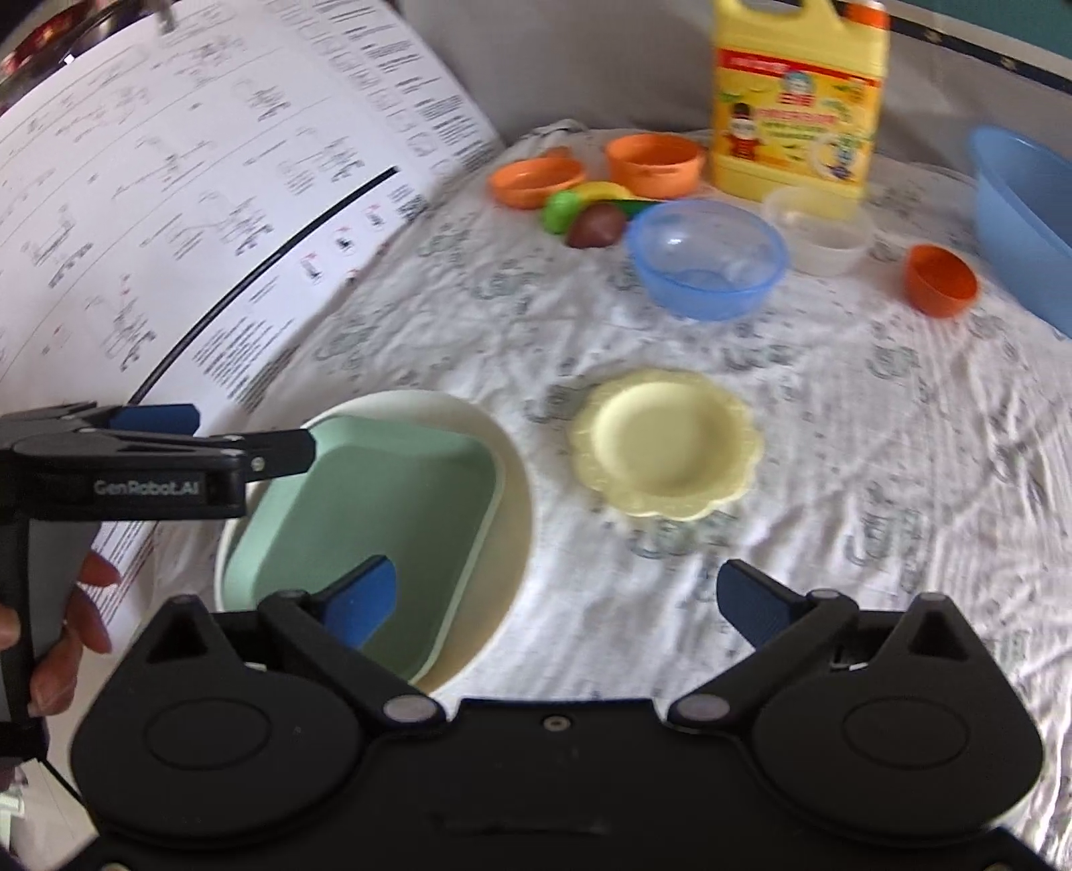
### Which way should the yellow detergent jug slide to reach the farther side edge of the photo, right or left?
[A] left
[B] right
A

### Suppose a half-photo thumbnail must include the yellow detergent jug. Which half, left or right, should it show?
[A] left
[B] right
B

